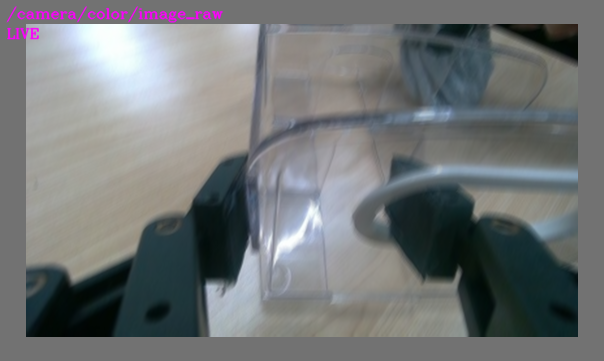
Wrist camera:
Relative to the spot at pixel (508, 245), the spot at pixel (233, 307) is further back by 10.3 centimetres.
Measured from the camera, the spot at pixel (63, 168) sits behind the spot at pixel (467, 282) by 13.6 centimetres.
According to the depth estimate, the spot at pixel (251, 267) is 18.3 centimetres from the camera.
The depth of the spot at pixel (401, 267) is 19.5 centimetres.
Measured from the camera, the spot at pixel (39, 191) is 19.6 centimetres away.
